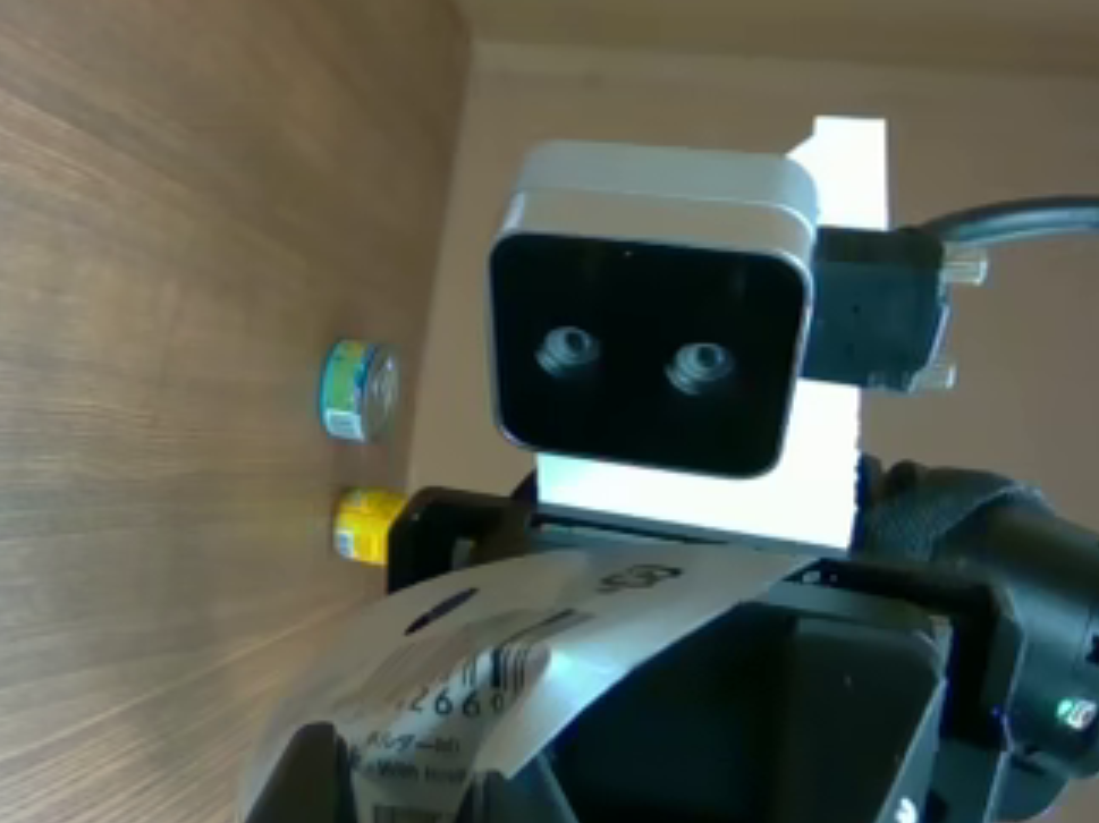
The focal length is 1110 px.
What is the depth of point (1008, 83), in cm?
88.6
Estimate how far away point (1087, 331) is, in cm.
85.8
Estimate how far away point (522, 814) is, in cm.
7.4
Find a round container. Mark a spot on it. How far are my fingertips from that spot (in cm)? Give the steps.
Where the fingertips would meet: at (407, 778), depth ≈ 9.5 cm
Round container: at (358, 389), depth ≈ 75.0 cm
Ahead = object depth - fingertip depth = 75.0 - 9.5 = 65.5 cm
Right of the fingertips ≈ -3.9 cm
Down from the fingertips ≈ -3.3 cm
Straight-line distance = √(ahead² + right² + down²) = √(65.5² + (-3.9)² + (-3.3)²) = 65.7 cm
